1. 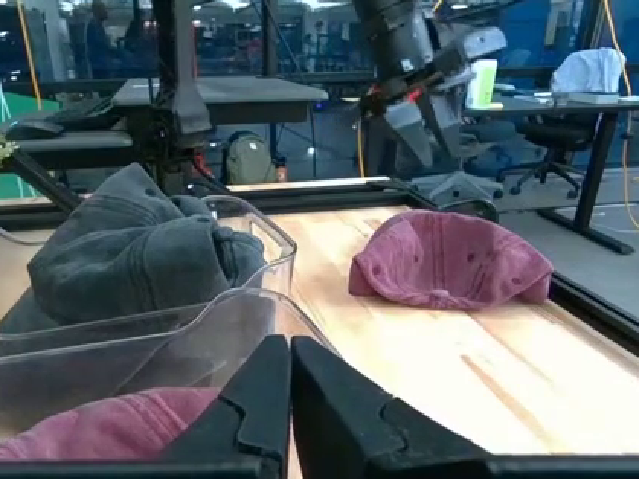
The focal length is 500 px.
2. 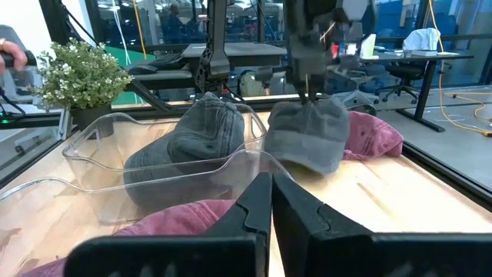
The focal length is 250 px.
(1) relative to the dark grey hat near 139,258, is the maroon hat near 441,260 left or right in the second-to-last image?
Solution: right
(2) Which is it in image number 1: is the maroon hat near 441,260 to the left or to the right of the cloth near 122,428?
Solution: right
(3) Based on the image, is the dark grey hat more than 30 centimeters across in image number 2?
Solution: no
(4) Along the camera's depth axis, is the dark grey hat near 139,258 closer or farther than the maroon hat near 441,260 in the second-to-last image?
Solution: closer
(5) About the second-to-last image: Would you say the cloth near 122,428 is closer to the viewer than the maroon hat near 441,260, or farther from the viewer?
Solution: closer
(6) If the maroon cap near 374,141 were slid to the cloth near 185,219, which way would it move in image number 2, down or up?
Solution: down
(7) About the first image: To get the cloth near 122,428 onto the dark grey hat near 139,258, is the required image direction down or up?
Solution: up
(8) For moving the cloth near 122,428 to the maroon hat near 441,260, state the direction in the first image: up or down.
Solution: up
